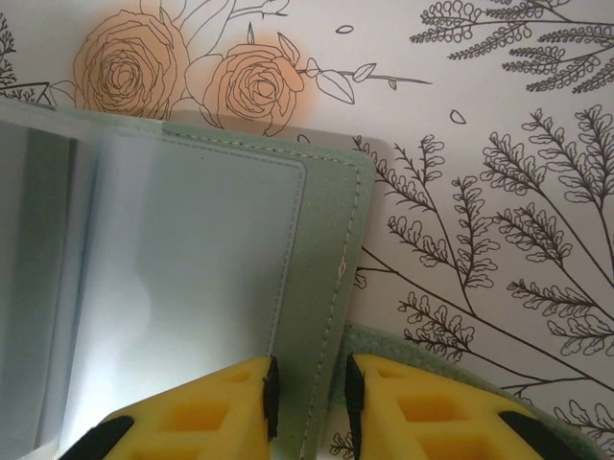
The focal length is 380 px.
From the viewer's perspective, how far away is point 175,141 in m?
0.102

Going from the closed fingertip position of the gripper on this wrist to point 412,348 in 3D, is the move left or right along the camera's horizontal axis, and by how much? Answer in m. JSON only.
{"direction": "right", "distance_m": 0.024}

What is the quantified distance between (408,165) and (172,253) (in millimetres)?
67

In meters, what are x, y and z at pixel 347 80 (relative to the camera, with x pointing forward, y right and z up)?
(0.094, 0.010, 0.038)

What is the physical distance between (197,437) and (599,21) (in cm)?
11.4

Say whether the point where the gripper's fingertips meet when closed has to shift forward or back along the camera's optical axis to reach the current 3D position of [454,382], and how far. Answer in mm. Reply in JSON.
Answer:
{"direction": "back", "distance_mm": 20}

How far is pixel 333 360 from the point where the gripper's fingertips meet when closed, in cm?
0.5

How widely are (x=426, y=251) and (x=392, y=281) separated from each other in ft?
0.036

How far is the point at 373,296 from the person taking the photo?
0.308ft

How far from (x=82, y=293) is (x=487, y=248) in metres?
0.112

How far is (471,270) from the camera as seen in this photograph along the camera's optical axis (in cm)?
8.8

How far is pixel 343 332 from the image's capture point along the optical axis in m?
0.095

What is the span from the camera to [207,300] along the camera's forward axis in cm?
10.1

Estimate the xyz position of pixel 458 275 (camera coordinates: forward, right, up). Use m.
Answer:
(0.089, 0.035, -0.011)

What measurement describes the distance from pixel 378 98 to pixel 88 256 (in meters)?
0.093

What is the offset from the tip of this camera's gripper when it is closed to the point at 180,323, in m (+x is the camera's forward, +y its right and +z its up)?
(0.010, -0.037, 0.010)

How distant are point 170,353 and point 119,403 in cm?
2.5

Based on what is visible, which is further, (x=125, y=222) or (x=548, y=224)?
(x=125, y=222)

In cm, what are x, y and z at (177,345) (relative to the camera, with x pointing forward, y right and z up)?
(10.4, -3.7, -3.2)

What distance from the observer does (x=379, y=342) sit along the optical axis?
0.306 feet

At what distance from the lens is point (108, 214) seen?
10.7 cm

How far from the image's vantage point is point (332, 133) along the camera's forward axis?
0.096m

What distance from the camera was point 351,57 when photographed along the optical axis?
94 mm

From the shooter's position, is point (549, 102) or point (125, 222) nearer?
point (549, 102)
